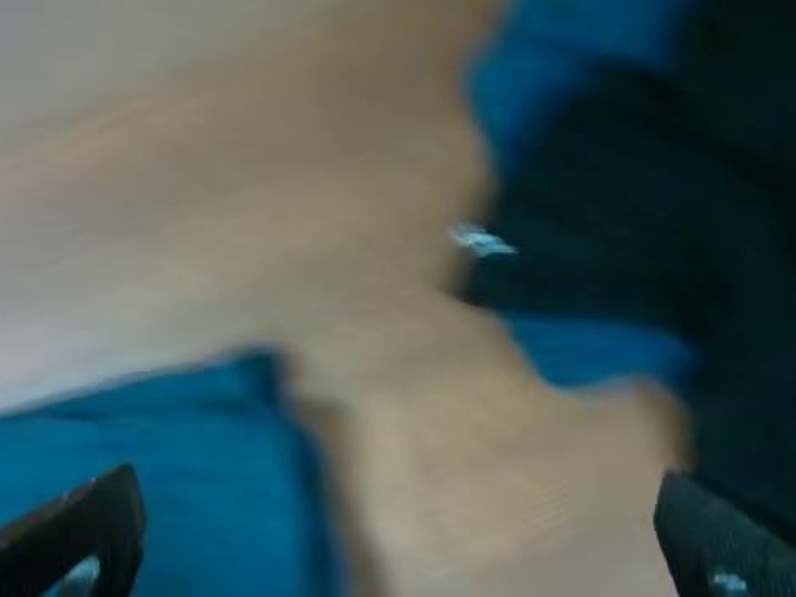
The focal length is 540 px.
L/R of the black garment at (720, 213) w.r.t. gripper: Right
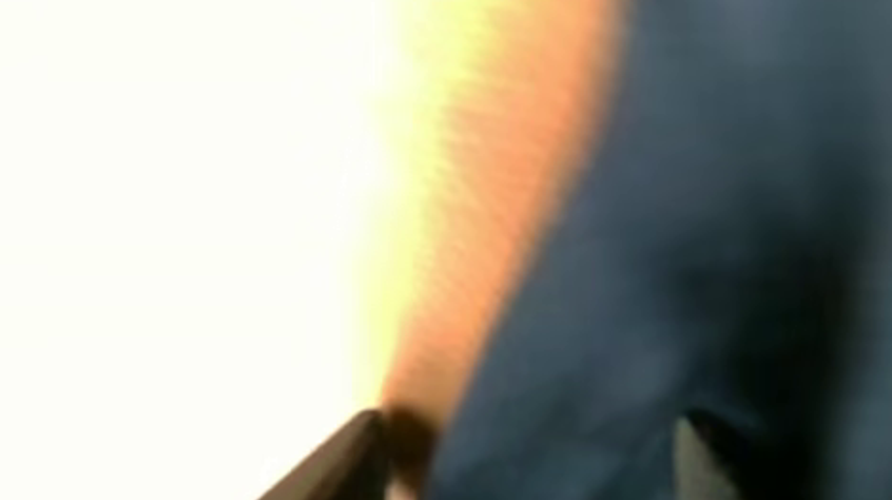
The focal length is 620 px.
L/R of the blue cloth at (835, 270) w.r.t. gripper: Right
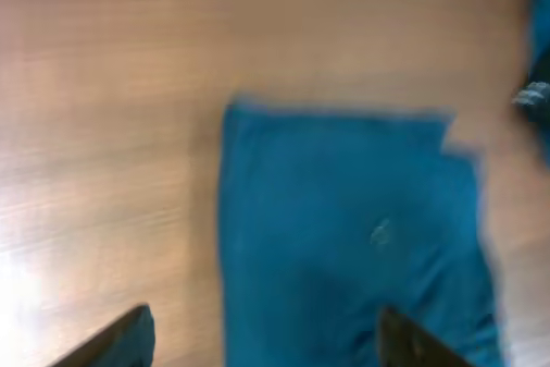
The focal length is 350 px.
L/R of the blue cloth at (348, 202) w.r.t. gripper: Right
